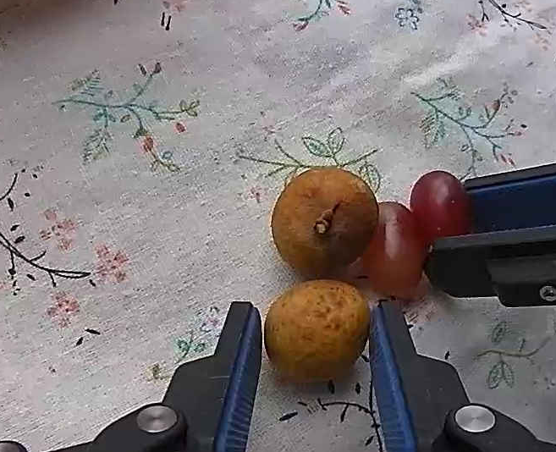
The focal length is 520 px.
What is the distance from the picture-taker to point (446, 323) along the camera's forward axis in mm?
149

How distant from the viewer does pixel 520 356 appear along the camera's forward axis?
15.4 cm

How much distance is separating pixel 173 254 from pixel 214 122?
0.041m

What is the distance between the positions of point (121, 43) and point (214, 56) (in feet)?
0.099

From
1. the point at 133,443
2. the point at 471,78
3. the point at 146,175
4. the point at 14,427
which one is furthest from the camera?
the point at 471,78

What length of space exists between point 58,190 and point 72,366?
0.157 ft

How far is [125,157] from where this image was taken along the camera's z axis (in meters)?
0.143

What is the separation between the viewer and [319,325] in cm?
11.9

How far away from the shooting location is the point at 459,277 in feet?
0.439

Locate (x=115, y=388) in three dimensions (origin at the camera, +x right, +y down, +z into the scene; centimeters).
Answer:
(-4.2, 4.2, 12.5)

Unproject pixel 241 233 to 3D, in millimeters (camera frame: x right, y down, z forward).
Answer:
(-10, 2, 145)

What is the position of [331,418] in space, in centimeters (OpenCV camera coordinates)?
(1.4, 5.2, 13.4)

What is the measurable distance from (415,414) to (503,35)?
16.2cm

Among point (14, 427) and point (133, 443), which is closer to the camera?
point (133, 443)

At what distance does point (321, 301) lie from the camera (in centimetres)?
12.1

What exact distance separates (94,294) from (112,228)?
1.9 centimetres

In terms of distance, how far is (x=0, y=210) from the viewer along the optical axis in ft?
0.431

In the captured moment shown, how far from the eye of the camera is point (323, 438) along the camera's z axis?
132 millimetres

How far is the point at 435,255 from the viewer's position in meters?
0.136

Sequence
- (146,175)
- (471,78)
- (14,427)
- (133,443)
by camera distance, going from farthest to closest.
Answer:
(471,78) > (146,175) > (14,427) > (133,443)

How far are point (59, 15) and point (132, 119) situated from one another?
4.6cm

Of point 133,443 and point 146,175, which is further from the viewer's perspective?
point 146,175

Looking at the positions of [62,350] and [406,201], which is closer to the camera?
[62,350]
